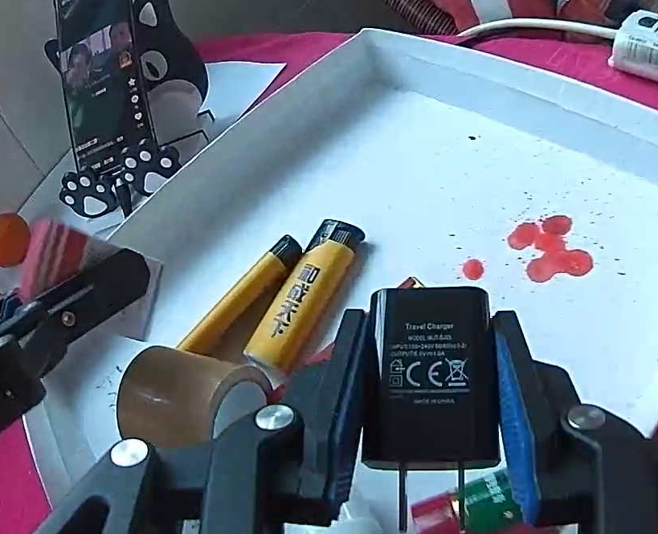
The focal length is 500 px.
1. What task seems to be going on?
Picking up or moving a charger
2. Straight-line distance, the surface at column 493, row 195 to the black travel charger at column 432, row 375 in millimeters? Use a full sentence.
Between the surface at column 493, row 195 and the black travel charger at column 432, row 375, the distance is 153 millimetres.
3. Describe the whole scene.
A gripper holds a black charger over a shallow white tray containing a roll of brown tape, yellow tubes with black caps and some other small items. The tray has red blots on its surface and sits on a bright pink cloth. A phone rests in a black paw-shaped stand behind it.
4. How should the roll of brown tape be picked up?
Grip it gently across its outer sides, taking care not to bump the yellow tubes beside it.
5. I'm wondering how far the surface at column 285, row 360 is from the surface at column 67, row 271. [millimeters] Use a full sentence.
A string stretched from the surface at column 67, row 271 to the surface at column 285, row 360 would measure 98 millimetres.
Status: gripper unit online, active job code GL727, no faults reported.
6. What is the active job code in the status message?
GL727
